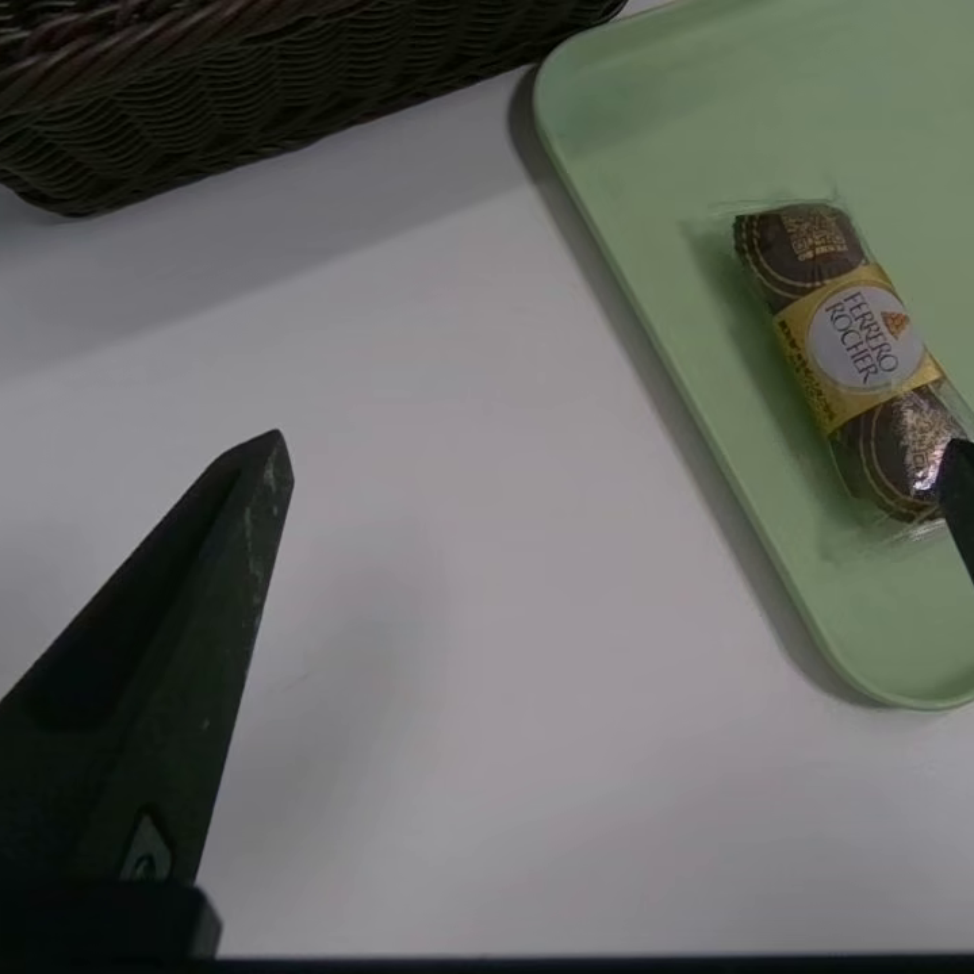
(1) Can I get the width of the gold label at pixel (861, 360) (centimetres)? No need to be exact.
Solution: 4 centimetres.
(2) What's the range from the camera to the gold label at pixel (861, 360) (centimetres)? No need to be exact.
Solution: 27 centimetres.
